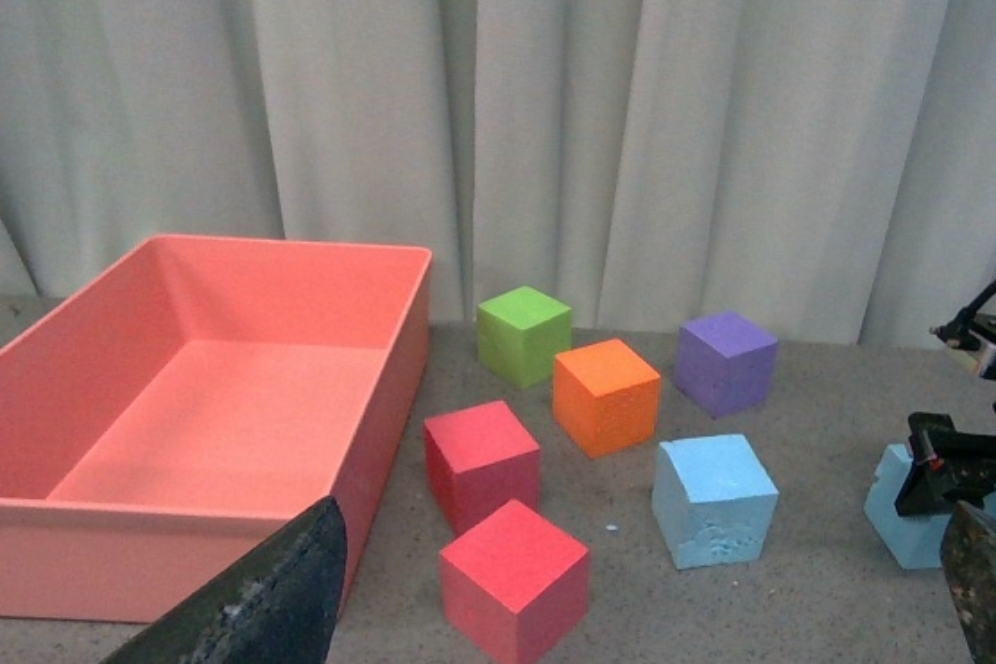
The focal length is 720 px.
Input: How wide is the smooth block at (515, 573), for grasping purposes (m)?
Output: 0.081 metres wide.
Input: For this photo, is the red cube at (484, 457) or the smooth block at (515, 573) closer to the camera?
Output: The smooth block is the nearer one.
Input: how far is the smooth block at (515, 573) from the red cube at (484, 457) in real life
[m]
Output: approx 0.099 metres
